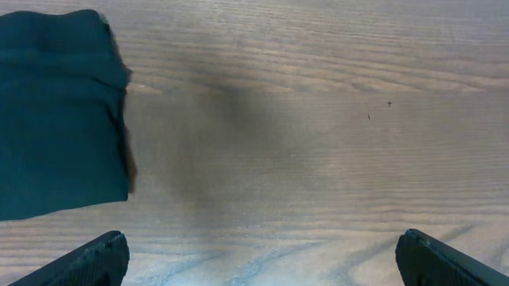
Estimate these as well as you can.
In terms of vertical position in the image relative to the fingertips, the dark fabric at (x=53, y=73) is further up.
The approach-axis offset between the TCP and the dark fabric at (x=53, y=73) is 21.3 centimeters.
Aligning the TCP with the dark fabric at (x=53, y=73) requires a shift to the left.
